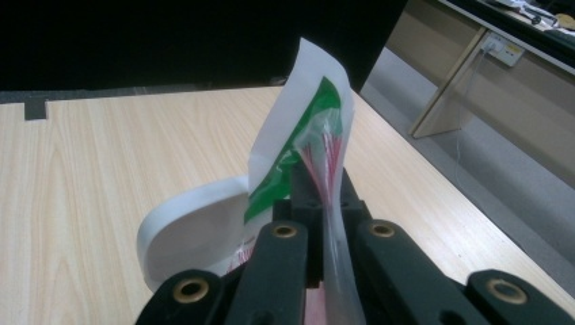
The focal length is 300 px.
pixel column 484, row 134 camera distance (inches): 75.3
pixel column 389, row 76 distance from lens (inches): 84.6
line length pixel column 393, row 149 to pixel column 389, row 76 (inches): 72.3
viewer distance to pixel column 37, row 16 (inches): 20.6
depth to pixel column 143, row 167 (inches): 13.8
